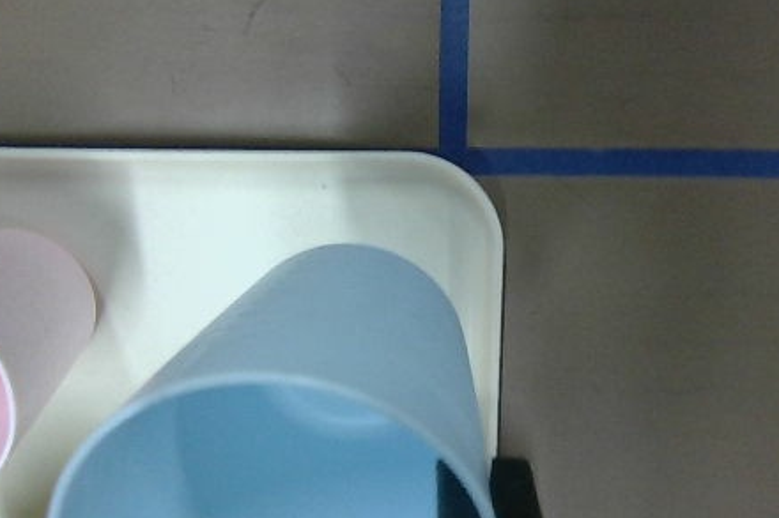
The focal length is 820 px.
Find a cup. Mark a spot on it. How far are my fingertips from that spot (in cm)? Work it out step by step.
Where the fingertips would meet: pixel (494, 506), depth ≈ 16.0 cm
Cup: pixel (278, 455), depth ≈ 19.9 cm
Forward = object depth − fingertip depth = 19.9 − 16.0 = 3.9 cm
Right of the fingertips ≈ -4.9 cm
Down from the fingertips ≈ 0.2 cm
Distance = √(forward² + right² + down²) = √(3.9² + (-4.9)² + 0.2²) = 6.3 cm
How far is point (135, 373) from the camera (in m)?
0.320
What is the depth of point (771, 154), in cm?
29.4
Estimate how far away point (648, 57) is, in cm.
28.6
